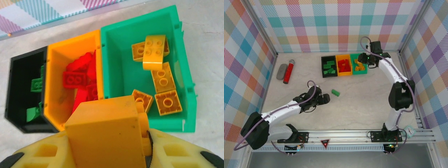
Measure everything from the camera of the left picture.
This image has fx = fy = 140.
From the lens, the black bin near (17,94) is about 325 mm away.
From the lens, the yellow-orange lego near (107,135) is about 71 mm away.
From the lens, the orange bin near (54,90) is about 274 mm away.
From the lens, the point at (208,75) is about 237 mm away.
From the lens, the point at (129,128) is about 69 mm away.
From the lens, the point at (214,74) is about 234 mm away.
